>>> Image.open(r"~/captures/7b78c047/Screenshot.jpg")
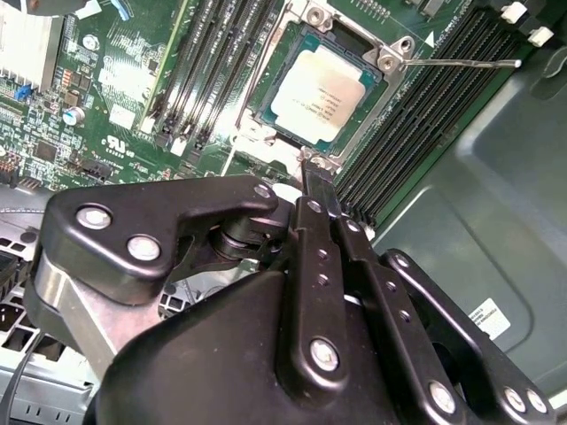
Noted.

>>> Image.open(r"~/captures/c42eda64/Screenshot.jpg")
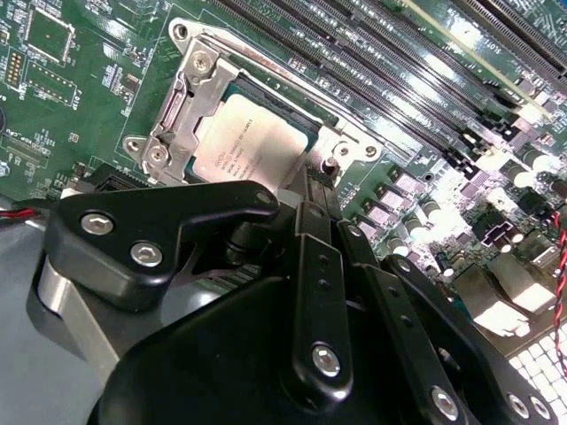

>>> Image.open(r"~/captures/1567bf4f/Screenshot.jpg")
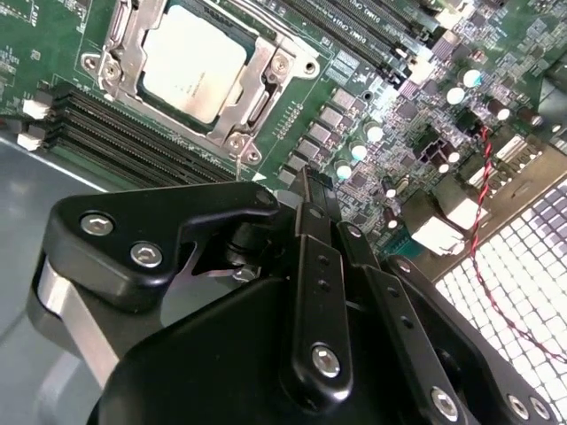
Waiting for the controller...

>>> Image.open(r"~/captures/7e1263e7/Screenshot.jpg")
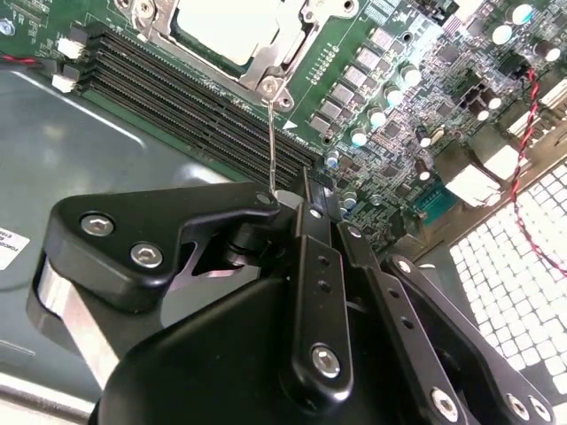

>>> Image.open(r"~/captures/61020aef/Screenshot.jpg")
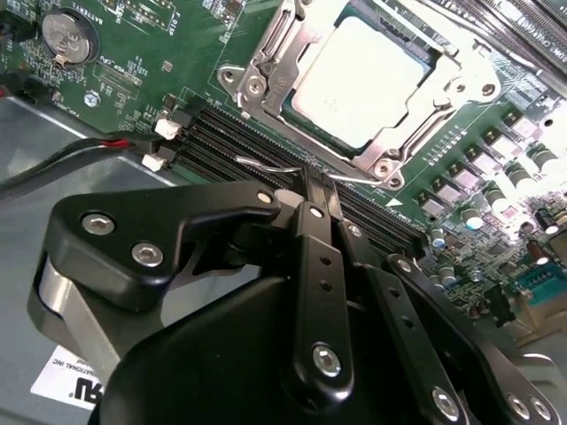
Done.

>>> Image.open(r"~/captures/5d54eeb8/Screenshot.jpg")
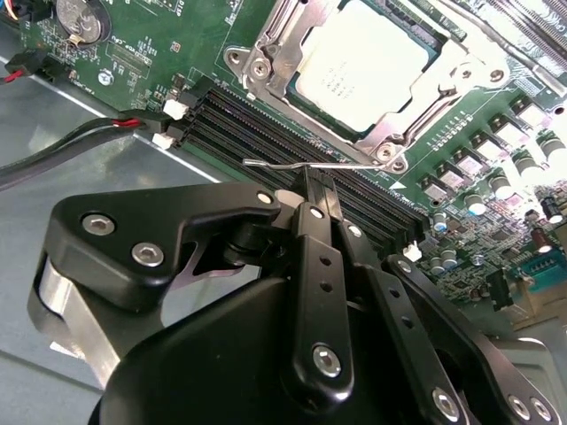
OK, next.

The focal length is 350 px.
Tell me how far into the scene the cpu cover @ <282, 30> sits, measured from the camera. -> Approximately 13.8 cm
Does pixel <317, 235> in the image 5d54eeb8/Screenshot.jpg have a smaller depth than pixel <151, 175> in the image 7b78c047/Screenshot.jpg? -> Yes
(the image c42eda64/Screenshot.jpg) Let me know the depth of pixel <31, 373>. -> Approximately 13.1 cm
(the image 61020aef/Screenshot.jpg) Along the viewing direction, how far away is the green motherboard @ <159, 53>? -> Approximately 15.2 cm
